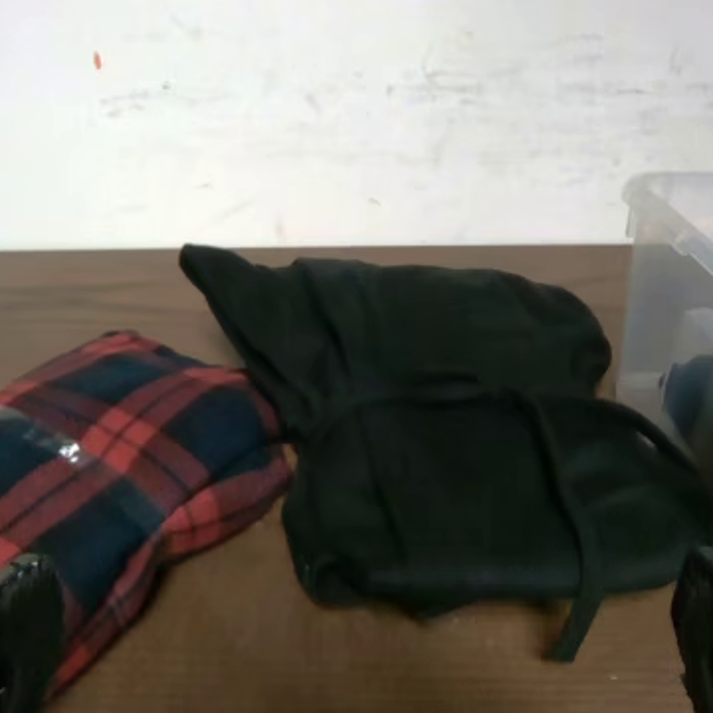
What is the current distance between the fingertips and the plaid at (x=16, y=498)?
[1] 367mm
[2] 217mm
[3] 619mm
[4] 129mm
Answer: 2
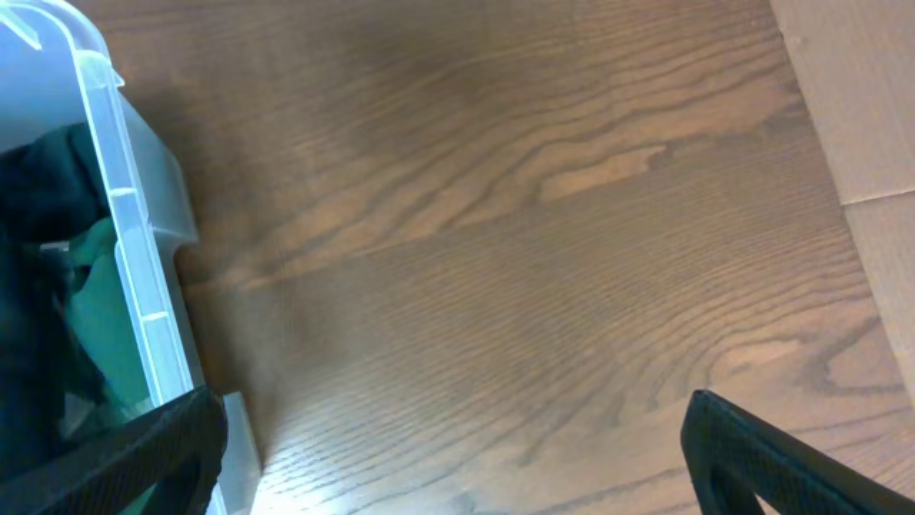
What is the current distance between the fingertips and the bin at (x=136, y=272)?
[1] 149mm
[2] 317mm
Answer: 1
